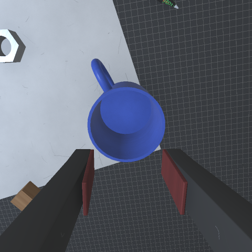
> How far from the cube near (25, 196) is the mug near (124, 119), in centimetres?
18.6 centimetres
> Estimate the true distance between the spot at pixel (133, 106) and the spot at pixel (57, 143). Measure in centimetres.
12.8 centimetres
> how far is the spot at pixel (121, 76) from the spot at pixel (124, 96) in real life
Measure in centimetres.
2.8 centimetres
> So how far away from us is the mug near (124, 119) in this picture, in centimetres?
30.2 centimetres
> Could you estimate how far the cube near (25, 196) is from the camera, in centimetres?
30.6 centimetres
> Give the depth of the spot at pixel (57, 143) relative to the camera. Measure in centimetres.
31.5 centimetres
> From where this photo was taken, how far away is the spot at pixel (28, 72), in centimetres?
28.7 centimetres
